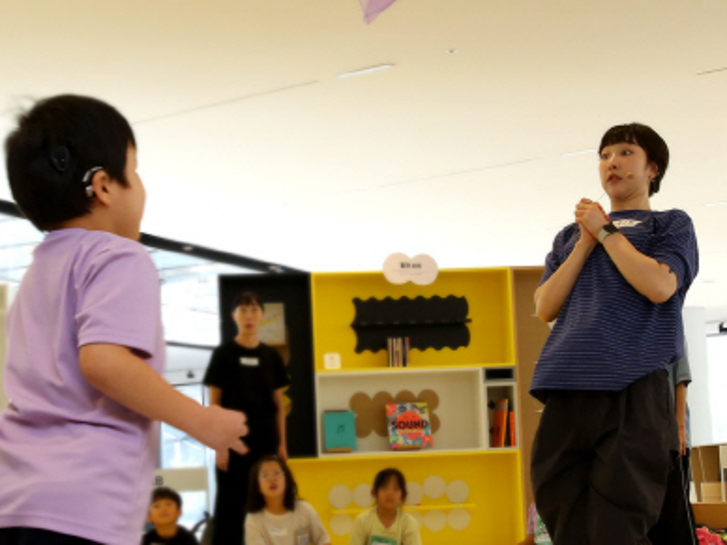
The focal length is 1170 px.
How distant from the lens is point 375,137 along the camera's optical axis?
923 centimetres

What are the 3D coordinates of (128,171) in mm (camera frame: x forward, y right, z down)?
(1649, -332, -143)

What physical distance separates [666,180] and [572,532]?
867 cm

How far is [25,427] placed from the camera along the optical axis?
1520mm

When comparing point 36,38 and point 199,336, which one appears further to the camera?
point 199,336

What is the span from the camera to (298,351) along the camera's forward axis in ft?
24.8

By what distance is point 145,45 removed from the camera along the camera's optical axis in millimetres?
7066

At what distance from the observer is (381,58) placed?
7.47 m

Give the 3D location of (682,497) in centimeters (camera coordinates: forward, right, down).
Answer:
(304, 82, 58)

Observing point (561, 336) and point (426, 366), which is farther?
point (426, 366)

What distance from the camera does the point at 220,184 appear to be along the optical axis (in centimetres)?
1037

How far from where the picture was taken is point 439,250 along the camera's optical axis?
1390 cm

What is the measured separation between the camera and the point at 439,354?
7.55 m

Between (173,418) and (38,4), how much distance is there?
212 inches

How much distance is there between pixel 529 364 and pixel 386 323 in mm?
970

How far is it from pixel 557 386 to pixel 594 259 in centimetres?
33

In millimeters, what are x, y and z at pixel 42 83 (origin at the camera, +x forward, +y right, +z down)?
(7603, -2091, -1231)

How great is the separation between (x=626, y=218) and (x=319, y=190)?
8.00 meters

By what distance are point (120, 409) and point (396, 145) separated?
8.06m

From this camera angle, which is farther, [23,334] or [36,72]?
[36,72]

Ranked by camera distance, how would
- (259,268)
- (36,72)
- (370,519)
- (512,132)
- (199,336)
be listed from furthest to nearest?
(199,336), (259,268), (512,132), (36,72), (370,519)

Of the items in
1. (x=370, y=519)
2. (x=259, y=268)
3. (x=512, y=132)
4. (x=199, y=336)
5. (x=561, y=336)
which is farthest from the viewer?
(x=199, y=336)

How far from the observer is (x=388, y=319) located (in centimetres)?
755
